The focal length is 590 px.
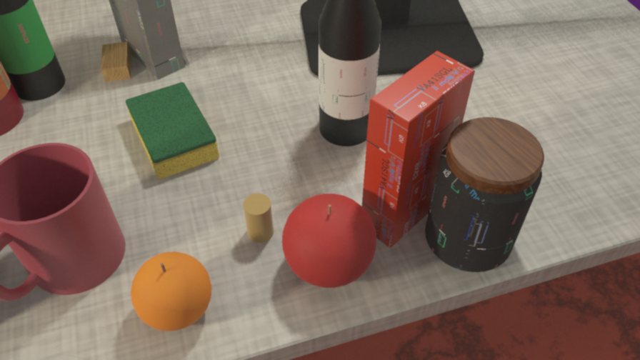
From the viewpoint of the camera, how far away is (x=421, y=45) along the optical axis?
74.9 centimetres

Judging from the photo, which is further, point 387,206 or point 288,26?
point 288,26

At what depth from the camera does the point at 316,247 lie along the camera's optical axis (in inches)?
18.79

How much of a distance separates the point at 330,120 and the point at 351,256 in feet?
0.63

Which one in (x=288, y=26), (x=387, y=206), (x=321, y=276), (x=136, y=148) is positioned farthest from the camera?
(x=288, y=26)

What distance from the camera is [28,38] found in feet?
2.11

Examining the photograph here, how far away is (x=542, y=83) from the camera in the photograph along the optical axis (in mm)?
714

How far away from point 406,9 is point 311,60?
5.74 inches

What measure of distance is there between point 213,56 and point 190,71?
0.04 metres

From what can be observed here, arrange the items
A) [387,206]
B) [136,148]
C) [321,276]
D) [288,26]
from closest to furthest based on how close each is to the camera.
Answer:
[321,276] → [387,206] → [136,148] → [288,26]

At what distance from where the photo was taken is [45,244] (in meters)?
0.47

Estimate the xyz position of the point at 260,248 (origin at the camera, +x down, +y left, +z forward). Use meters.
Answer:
(0.064, 0.056, 0.557)

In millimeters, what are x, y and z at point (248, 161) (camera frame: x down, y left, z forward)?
(-19, 77, 631)

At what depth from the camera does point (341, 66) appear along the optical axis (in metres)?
0.56

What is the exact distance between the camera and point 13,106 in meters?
0.66

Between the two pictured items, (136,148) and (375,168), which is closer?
(375,168)

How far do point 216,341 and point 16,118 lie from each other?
1.212 feet

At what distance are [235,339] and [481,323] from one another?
1.01m

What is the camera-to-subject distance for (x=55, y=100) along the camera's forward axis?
69.7 cm

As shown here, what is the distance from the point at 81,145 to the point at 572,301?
1.20 m

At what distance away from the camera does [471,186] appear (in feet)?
1.50

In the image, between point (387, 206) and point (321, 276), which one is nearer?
point (321, 276)

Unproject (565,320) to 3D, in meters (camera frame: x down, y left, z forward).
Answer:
(0.328, -0.573, 1.379)
